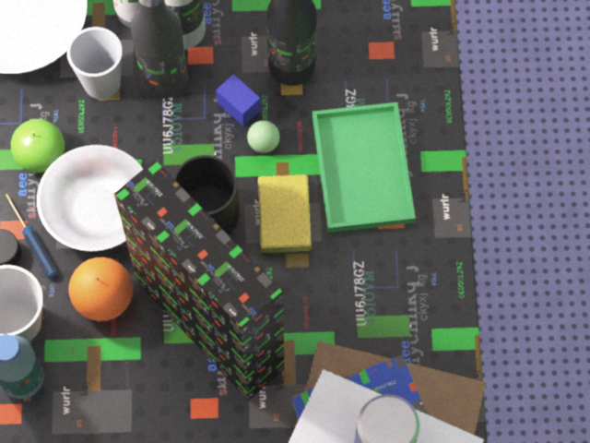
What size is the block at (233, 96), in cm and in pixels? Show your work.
Physical size: about 5.5 cm
Edge pixels: (221, 85), (254, 114)
Size in the image = sqrt((254 - 221)^2 + (114 - 85)^2) = 44 px
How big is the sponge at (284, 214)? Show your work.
Physical size: about 9.7 cm
Edge pixels: (283, 175), (286, 253)
Size in the image = sqrt((286 - 283)^2 + (253 - 175)^2) = 78 px
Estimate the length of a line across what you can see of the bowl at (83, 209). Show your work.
Physical size: about 13.1 cm
Edge pixels: (74, 248), (98, 145)
Size in the image = sqrt((98 - 74)^2 + (248 - 145)^2) = 106 px
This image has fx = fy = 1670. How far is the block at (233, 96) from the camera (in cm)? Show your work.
Distance = focal length * physical size / size in the image = 1670 * 5.5 / 44 = 208.8 cm
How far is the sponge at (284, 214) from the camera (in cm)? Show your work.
Distance = focal length * physical size / size in the image = 1670 * 9.7 / 78 = 207.7 cm
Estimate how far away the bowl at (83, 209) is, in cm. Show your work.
Distance = focal length * physical size / size in the image = 1670 * 13.1 / 106 = 206.4 cm
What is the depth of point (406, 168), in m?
2.06
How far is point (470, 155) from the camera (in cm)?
297.3
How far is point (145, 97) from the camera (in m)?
2.12
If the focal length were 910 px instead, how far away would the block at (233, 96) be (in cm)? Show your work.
Distance = focal length * physical size / size in the image = 910 * 5.5 / 44 = 113.8 cm
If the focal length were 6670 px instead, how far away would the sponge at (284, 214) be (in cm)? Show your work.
Distance = focal length * physical size / size in the image = 6670 * 9.7 / 78 = 829.5 cm
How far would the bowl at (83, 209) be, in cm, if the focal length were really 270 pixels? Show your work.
Distance = focal length * physical size / size in the image = 270 * 13.1 / 106 = 33.4 cm
